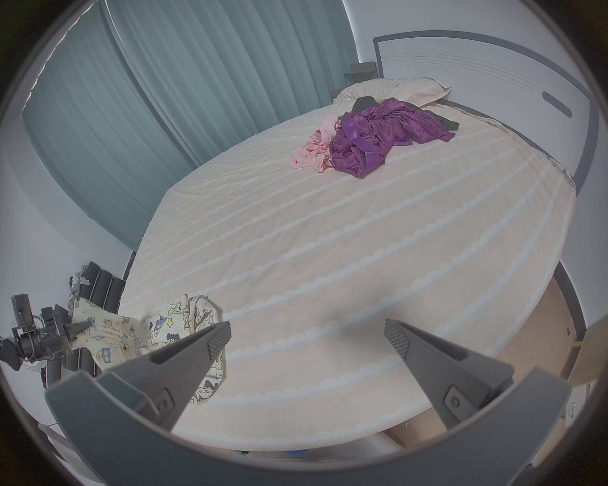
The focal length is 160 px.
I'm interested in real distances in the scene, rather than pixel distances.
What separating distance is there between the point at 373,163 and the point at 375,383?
1.464 ft

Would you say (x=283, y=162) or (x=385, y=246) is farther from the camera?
(x=283, y=162)

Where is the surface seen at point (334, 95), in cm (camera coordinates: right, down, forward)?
(29.0, -140.6, 120.4)

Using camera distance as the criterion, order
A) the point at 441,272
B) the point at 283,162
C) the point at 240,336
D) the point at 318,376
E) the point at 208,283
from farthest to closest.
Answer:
1. the point at 283,162
2. the point at 208,283
3. the point at 240,336
4. the point at 441,272
5. the point at 318,376

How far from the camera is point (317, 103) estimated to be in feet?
4.004

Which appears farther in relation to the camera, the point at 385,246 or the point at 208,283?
the point at 208,283

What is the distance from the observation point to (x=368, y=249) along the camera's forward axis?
279 millimetres

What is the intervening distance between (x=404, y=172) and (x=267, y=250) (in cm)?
38.8

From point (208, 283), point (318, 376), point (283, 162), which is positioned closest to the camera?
point (318, 376)

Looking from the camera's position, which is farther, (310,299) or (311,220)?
(311,220)

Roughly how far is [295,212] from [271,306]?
0.223 m

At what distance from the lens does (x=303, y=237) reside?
0.341 metres

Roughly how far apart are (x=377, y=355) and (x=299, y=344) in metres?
0.115

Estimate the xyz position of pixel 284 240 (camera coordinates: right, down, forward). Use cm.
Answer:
(-4.0, -0.7, 35.1)

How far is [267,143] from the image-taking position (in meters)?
0.785

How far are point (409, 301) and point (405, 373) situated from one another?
102mm

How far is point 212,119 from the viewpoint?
1.062 meters

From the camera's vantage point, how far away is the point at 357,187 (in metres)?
0.376

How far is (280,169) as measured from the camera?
0.547 meters

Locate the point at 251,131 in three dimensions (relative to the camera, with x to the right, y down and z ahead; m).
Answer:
(-0.458, -0.997, 1.244)

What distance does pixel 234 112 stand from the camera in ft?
3.549

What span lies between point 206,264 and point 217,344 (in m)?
0.381

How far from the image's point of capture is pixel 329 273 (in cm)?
27.8
